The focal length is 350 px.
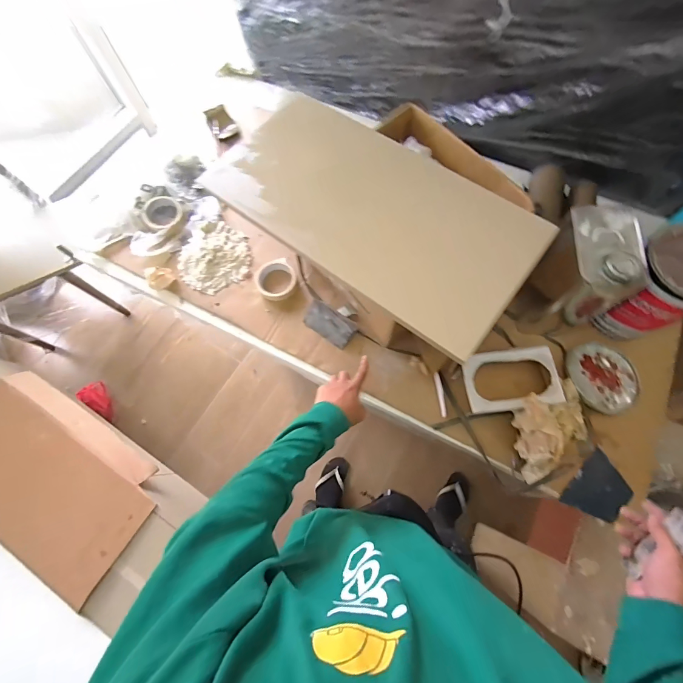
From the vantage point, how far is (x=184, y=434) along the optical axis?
143.3 centimetres

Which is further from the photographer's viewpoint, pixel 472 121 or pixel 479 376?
pixel 472 121

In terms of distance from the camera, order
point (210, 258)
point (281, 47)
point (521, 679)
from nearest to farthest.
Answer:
point (521, 679), point (210, 258), point (281, 47)

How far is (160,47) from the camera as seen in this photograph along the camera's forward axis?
6.428 ft

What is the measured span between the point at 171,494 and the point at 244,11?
1400 mm

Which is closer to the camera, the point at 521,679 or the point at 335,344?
the point at 521,679

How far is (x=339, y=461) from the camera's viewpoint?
4.670ft

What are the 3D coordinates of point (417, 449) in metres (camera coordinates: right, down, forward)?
(0.316, 0.453, 1.458)

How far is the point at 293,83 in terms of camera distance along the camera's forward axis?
3.580 ft

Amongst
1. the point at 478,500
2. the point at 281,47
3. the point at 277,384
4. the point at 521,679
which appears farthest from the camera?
the point at 277,384

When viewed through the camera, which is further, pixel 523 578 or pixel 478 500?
pixel 478 500

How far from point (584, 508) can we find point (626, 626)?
0.818ft

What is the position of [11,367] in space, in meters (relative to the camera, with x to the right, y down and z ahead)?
(-1.142, 0.091, 1.204)

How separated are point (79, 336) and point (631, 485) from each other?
2042 mm

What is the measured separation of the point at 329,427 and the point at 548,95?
2.741ft

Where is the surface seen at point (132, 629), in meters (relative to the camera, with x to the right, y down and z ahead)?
(-0.145, 0.200, 0.242)

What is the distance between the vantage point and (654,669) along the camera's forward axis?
1.297 ft

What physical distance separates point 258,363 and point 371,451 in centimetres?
63.4

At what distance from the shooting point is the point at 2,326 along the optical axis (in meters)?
1.414

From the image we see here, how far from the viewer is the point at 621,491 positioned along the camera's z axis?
67.8 cm

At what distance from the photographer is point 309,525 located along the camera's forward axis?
588mm

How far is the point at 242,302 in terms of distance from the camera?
829 mm

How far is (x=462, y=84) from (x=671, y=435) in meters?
1.019
